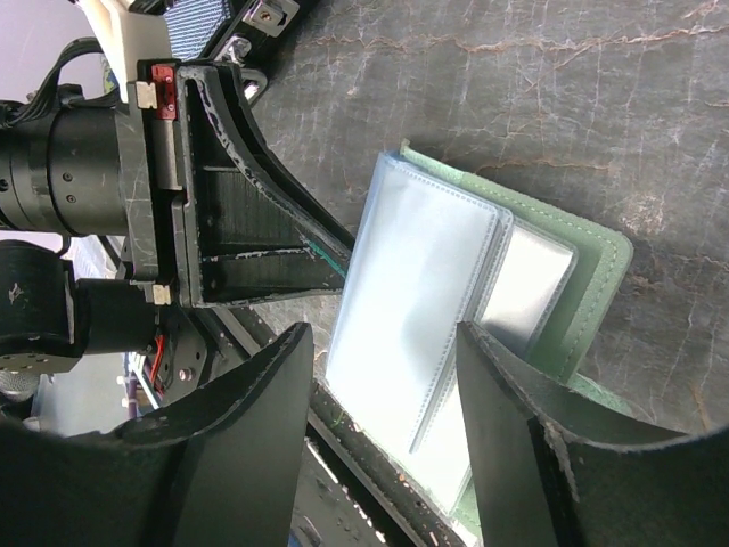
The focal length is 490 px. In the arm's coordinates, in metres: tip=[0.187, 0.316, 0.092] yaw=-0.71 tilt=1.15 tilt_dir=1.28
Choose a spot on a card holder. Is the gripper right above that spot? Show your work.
Card holder: pixel (420, 285)
Going straight down, the gripper lands at: (421, 331)
Offset right in the image ≈ 0.000 m
Offset up in the image ≈ 0.015 m
Image right, in the arm's axes = (cos(yaw), sin(yaw)) = (cos(-0.71), sin(-0.71)) = (0.758, -0.652)
Image up, in the arm's axes = (-sin(yaw), cos(yaw)) = (0.652, 0.758)
Move = offset right × image right + offset up × image up = 0.000 × (0.758, -0.652) + 0.015 × (0.652, 0.758) = (0.010, 0.011) m
Goal = tip + move = (0.187, 0.316) + (0.010, 0.011) = (0.197, 0.327) m
Distance to move = √(0.010² + 0.011²) = 0.015 m
Lined up (within 0.02 m)? 0.015 < 0.02, so yes
